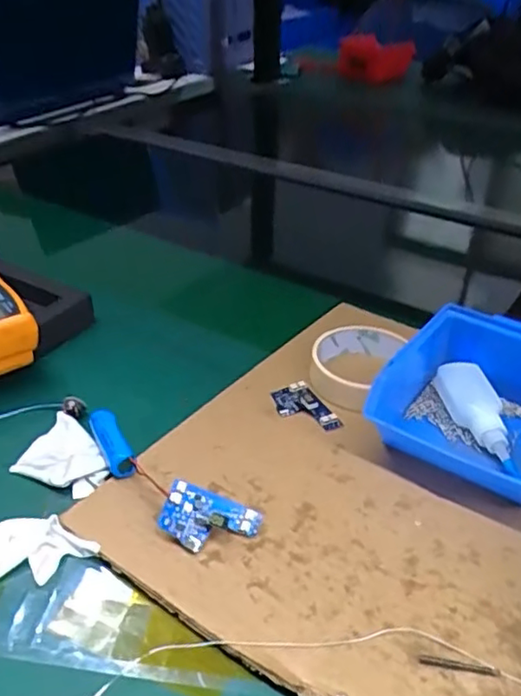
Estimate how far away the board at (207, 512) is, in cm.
37.6
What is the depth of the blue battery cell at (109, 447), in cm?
44.0
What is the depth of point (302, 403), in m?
0.476
